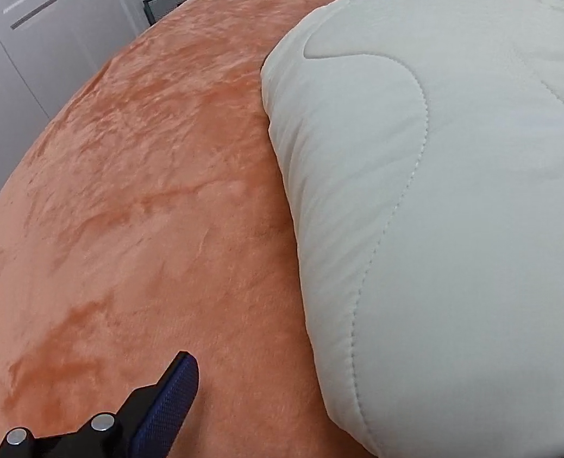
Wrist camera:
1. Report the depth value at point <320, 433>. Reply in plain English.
About 110 mm.
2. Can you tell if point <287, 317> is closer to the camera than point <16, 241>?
yes
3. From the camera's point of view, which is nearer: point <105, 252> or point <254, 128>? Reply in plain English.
The nearer one is point <105, 252>.
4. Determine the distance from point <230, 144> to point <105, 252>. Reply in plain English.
I get 115 mm.
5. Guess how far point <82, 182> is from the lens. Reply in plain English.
It's roughly 256 mm from the lens.
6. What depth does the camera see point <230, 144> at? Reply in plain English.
Estimated at 236 mm.
